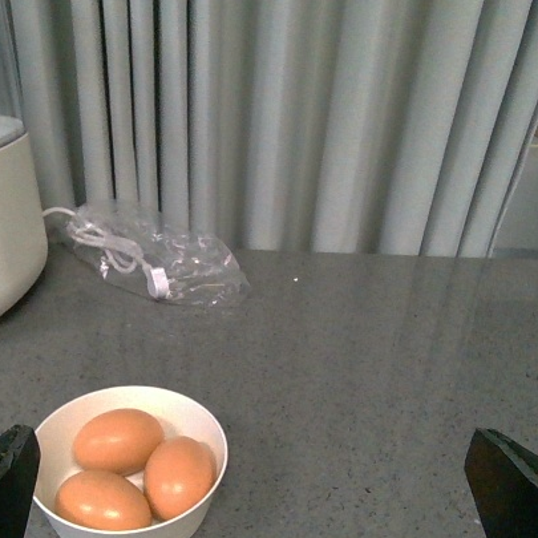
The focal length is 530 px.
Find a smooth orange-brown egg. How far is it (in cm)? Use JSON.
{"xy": [97, 500], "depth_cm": 28.4}
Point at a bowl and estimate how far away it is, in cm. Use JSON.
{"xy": [182, 416], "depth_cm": 35.3}
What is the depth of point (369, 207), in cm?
70.5
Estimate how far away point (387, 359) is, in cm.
48.1
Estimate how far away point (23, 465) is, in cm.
9.4
